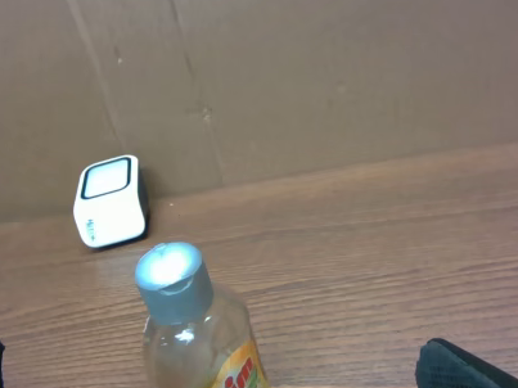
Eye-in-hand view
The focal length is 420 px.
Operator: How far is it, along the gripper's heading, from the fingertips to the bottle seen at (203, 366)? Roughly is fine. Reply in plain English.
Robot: 67 mm ahead.
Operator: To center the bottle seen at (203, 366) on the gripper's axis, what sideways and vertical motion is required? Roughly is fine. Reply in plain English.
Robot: Slide 7 mm to the left and 72 mm down.
